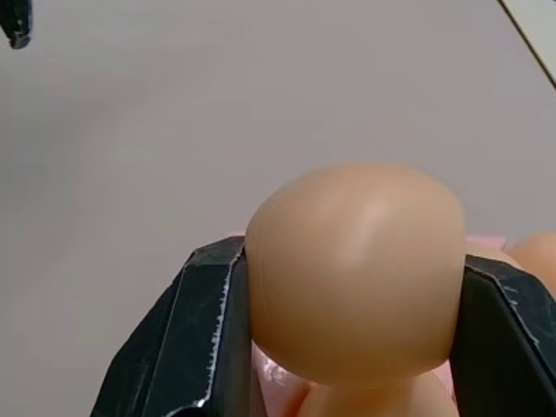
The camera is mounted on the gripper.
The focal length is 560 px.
Operator: What is the distance between the camera and the spot at pixel (382, 406)? (Unit: centimeters) Round it. Just the number.
Robot: 10
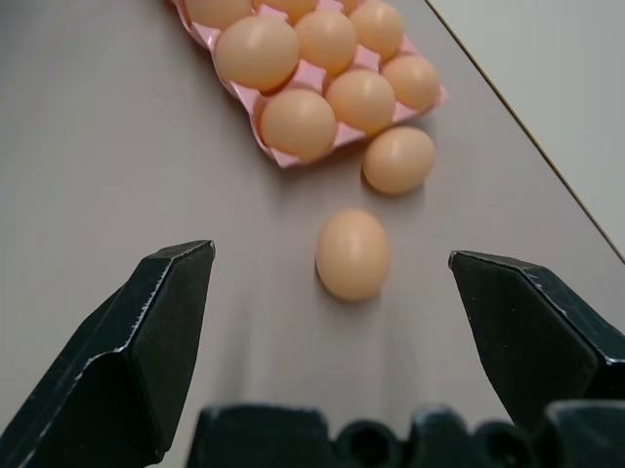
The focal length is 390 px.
Operator: What is the distance between the camera and the spot at pixel (604, 330)? (Unit: centimeters) Round it. Just the number.
Robot: 6
